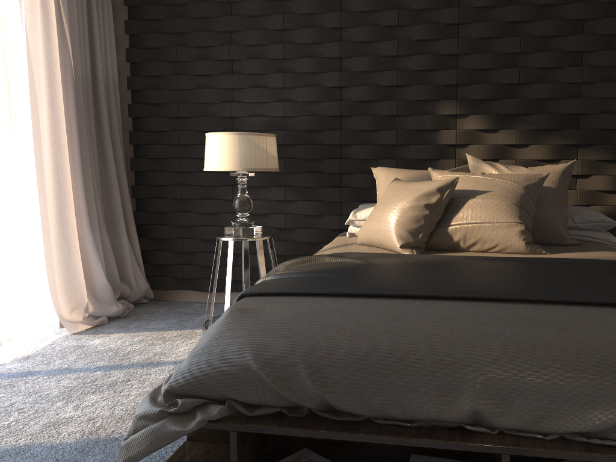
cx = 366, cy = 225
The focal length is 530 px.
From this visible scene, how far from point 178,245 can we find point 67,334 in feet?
3.20

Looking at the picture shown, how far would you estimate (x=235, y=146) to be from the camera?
3.10 m

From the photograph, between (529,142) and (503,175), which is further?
(529,142)

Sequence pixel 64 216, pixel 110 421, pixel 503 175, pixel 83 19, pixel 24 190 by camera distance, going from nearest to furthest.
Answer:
pixel 110 421 < pixel 503 175 < pixel 24 190 < pixel 64 216 < pixel 83 19

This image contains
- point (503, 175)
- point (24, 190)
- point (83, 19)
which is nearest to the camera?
point (503, 175)

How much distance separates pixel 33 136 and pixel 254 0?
1676mm

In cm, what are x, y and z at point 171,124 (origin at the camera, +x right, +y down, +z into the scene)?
(-143, -75, 390)

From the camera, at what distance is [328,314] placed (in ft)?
5.59

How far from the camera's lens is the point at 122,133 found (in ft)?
13.0

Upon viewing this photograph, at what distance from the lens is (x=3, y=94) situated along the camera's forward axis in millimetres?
2803

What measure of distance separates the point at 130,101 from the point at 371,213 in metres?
2.35

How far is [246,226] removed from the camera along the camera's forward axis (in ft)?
10.9

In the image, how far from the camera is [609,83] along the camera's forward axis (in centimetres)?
340

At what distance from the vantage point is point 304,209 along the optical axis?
379 centimetres

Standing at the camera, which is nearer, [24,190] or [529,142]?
[24,190]

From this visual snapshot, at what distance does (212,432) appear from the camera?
1.94 m

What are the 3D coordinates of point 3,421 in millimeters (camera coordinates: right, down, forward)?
(-1469, 794, 2141)

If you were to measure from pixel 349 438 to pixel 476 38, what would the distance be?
2818mm

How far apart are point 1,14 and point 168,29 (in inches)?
47.7

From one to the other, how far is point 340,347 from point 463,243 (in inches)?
46.9

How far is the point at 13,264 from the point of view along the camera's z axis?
2.86 meters

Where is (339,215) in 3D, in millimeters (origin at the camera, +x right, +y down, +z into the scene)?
(-189, -72, 3761)

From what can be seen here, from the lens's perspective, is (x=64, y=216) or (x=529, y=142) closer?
(x=64, y=216)
